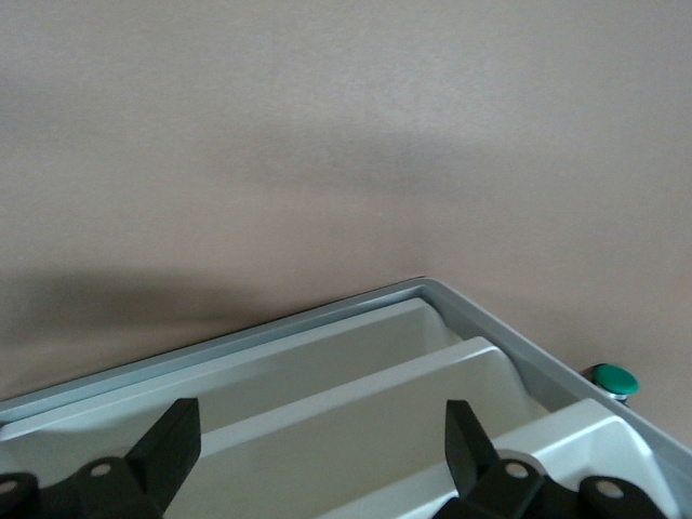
Answer this for the image: the surface at (152, 324) closer to the camera than the point @ (324, 400)?
Answer:
No.
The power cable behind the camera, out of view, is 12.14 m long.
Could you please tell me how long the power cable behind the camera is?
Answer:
The power cable behind the camera is 12.14 m long.
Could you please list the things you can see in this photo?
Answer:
Grey-rimmed tray with pale compartments, green-topped object, black gripper fingers, beige surface
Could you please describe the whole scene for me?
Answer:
A pale tray with a grey rim and long compartments rests against a plain beige surface. A small object with a round green top sits just outside its right edge. Two black gripper fingers reach in from the bottom of the view, and soft shadows fall across the surface.
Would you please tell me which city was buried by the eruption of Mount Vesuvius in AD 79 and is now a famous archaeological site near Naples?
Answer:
The city was Pompeii, although nearby Herculaneum was buried as well.
The surface at (87, 358) or the surface at (347, 484), farther from camera?
Answer:
The surface at (87, 358).
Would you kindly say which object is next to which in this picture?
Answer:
Green-topped object next to the grey-rimmed tray
